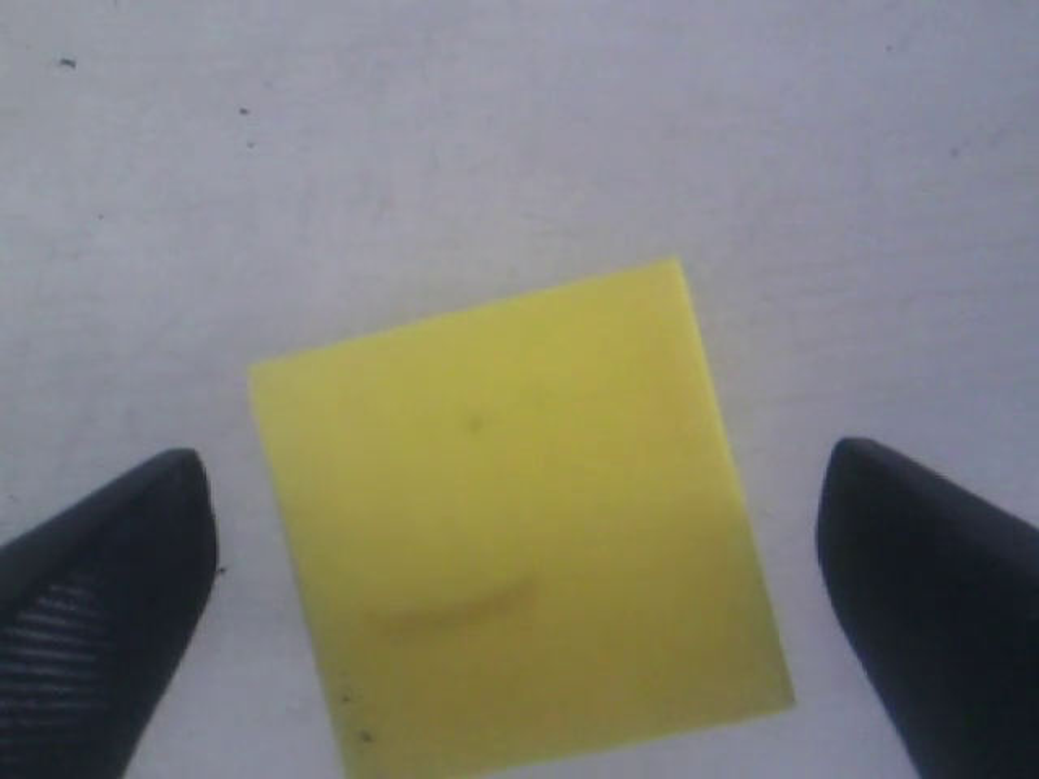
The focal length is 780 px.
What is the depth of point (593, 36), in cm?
16.2
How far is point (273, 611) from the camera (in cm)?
16.4
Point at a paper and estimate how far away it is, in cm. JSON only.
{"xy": [507, 486], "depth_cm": 10.0}
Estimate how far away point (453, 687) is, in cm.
9.9
